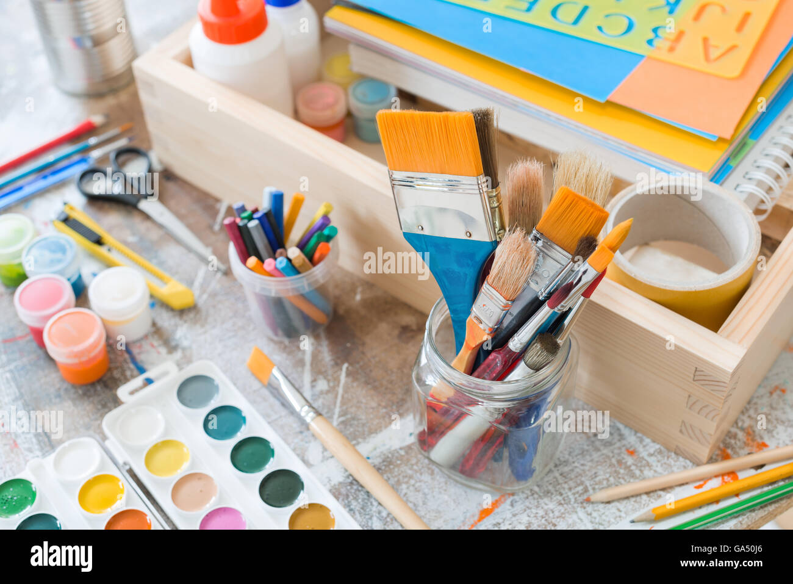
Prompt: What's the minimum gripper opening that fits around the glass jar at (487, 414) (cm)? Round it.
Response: 10 centimeters.

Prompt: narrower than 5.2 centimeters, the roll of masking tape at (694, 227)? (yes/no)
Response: No.

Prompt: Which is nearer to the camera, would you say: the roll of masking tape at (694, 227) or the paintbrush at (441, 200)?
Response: The paintbrush.

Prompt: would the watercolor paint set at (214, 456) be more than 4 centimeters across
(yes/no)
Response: Yes.

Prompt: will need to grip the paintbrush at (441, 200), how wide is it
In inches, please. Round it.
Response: 2 inches.

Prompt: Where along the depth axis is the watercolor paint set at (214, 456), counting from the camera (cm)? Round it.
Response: 79 centimeters.

